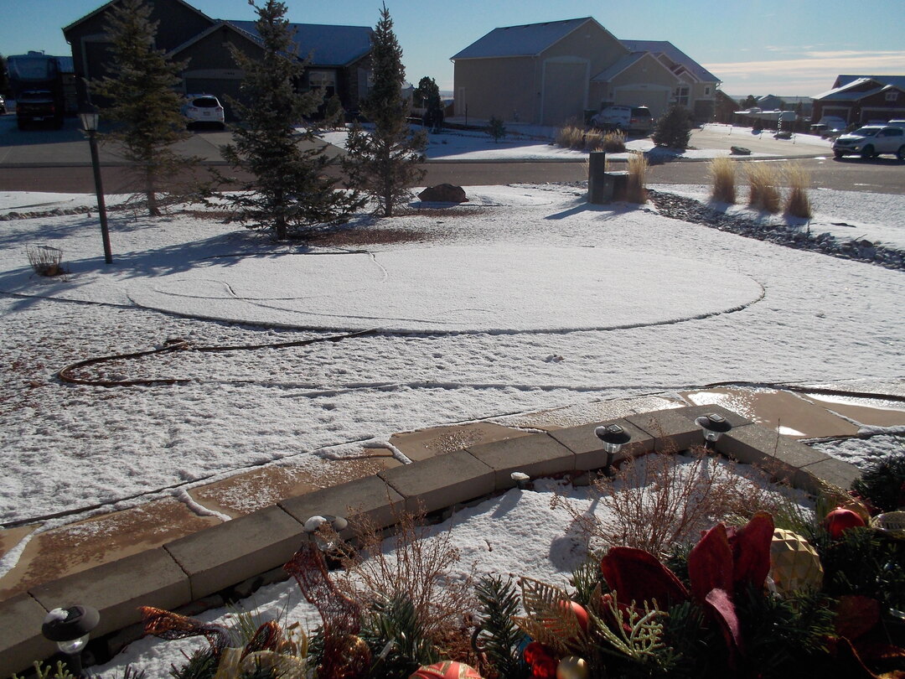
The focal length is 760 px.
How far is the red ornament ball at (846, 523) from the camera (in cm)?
123.0
